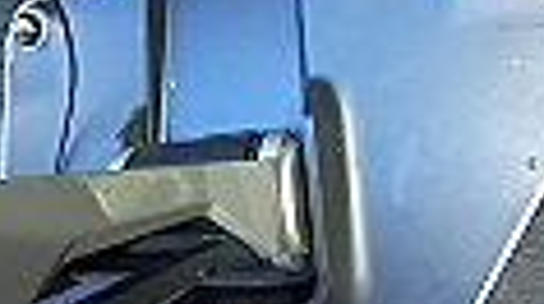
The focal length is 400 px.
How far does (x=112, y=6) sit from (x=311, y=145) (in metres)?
0.318

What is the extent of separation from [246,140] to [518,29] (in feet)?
0.852

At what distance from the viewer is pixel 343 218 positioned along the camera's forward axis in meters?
0.395

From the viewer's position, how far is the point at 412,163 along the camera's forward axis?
0.383 m

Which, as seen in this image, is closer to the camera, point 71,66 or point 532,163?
point 532,163

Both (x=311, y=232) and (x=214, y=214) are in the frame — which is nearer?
(x=214, y=214)

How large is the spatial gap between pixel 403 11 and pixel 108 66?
346 mm

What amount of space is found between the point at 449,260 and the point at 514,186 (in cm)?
8.4

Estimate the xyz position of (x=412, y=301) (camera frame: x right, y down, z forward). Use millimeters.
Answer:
(127, 136, 372)

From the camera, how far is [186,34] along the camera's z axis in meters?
0.503

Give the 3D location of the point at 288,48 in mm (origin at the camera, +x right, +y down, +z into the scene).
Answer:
(18, -118, 461)

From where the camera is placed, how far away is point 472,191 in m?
0.367

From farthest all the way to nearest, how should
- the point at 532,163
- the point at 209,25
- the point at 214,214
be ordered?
the point at 209,25 → the point at 532,163 → the point at 214,214

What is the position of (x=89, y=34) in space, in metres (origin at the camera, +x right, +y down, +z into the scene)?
(-0.235, -0.152, 0.506)

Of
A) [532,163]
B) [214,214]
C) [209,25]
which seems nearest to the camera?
[214,214]

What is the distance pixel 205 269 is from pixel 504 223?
10.48 inches

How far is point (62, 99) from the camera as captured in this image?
507 mm

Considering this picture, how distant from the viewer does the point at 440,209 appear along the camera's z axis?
14.68 inches

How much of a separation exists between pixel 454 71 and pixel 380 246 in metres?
0.176

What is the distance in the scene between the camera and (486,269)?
1.173ft

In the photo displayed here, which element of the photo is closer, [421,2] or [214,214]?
[214,214]

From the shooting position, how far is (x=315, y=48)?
1.366 feet

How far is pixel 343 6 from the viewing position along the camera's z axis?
0.413m
